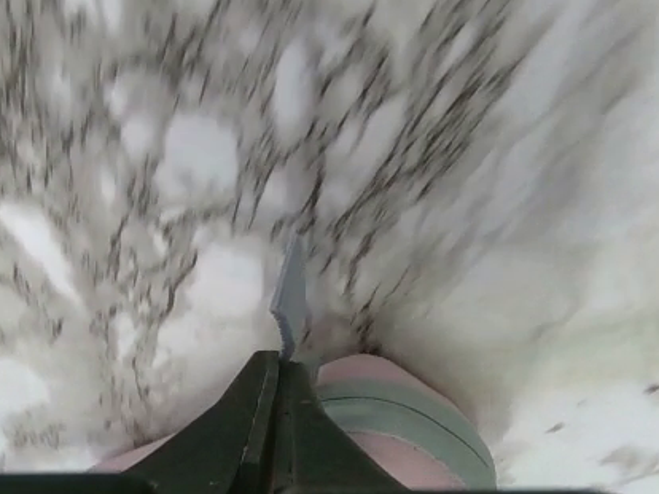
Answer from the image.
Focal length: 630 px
lens-to-point (x=69, y=314) distance (millimetres) ... 218
range to point (x=436, y=346) (millimetres) ... 191
point (x=260, y=442) depth (from camera) (millimetres) ... 90
farther one between point (x=492, y=72) and point (x=333, y=281) ... point (x=333, y=281)
